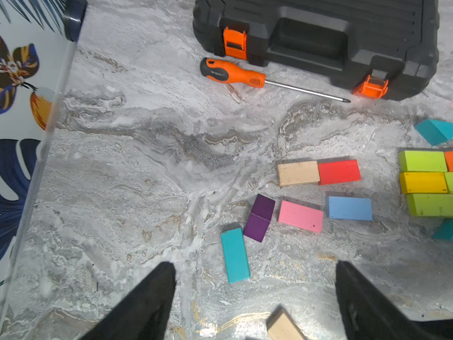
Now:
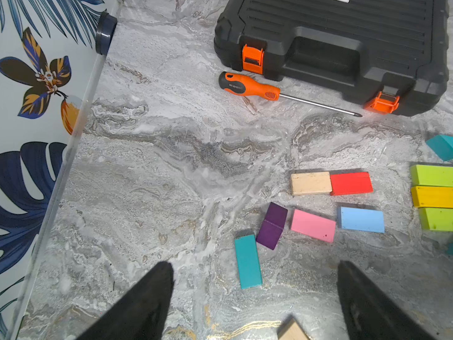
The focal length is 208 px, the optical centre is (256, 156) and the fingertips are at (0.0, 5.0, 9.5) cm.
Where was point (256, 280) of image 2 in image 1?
[244, 273]
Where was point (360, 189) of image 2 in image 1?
[348, 178]
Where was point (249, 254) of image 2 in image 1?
[236, 248]
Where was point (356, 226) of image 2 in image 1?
[345, 215]
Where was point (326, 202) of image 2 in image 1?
[314, 192]
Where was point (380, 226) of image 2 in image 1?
[368, 214]
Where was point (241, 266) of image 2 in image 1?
[229, 260]
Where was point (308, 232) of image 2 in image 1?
[296, 222]
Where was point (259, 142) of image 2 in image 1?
[245, 132]
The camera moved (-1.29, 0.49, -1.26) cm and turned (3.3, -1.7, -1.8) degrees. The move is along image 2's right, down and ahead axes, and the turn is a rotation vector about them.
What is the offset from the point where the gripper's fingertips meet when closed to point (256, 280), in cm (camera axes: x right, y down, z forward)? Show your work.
In image 1: (244, 273)
Lens distortion: small
Corrected for the turn = (244, 273) rotated by (-3.3, 1.7, 1.8) degrees = (246, 289)
Disparity in x = 246 - 256 = -10 px
Pixels from centre = 246 - 256 = -10 px
Depth = (focal length · move right - pixels from centre · move ahead) / disparity = (208 · (-1.29) - (-10) · (-1.26)) / (-10) = (-268.32 - 12.6) / (-10) = -280.92 / (-10) = 28.1 cm
Right of the camera ≈ 0.0 cm
Down from the camera ≈ 15.7 cm
From the fingertips = (right, down, depth) - fingertips = (0.0, 15.7, 28.1) - (0.0, 5.0, 9.5) = (0.0, 10.7, 18.6) cm
Is that point where the fingertips would close? no
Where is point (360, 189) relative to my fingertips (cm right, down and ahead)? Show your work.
In image 1: (348, 178)
Lens distortion: small
Corrected for the turn = (348, 178) rotated by (-3.3, 1.7, 1.8) degrees = (355, 194)
Disparity in x = 355 - 360 = -5 px, too small to triangulate
Estimated depth ≈ 31.1 cm
Right of the camera ≈ 15.6 cm
Down from the camera ≈ 4.7 cm
From the fingertips = (right, down, depth) - fingertips = (15.6, 4.7, 31.1) - (0.0, 5.0, 9.5) = (15.6, -0.3, 21.6) cm
Is that point where the fingertips would close? no
